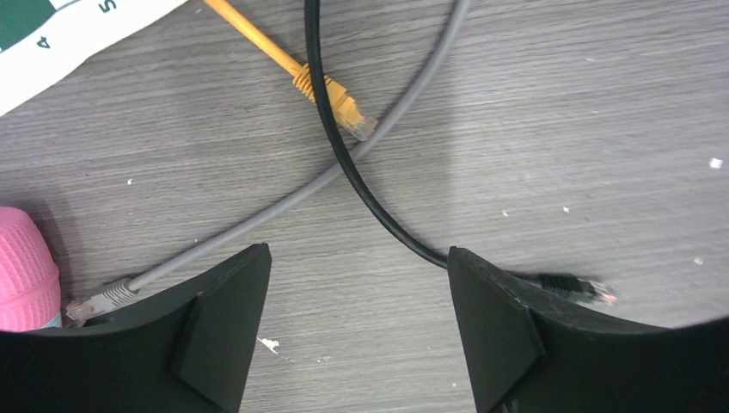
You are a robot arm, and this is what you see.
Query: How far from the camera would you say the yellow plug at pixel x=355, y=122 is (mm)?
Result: Around 174 millimetres
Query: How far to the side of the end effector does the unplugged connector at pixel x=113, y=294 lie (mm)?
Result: Left: 141 millimetres
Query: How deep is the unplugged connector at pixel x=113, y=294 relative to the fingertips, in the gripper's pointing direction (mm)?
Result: Around 16 millimetres
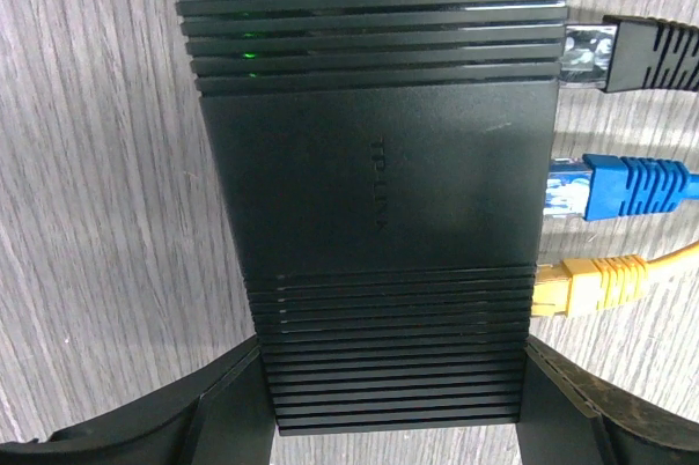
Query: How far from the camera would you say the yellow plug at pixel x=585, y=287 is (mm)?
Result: Around 127 millimetres
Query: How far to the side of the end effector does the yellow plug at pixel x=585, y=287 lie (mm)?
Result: Right: 50 millimetres
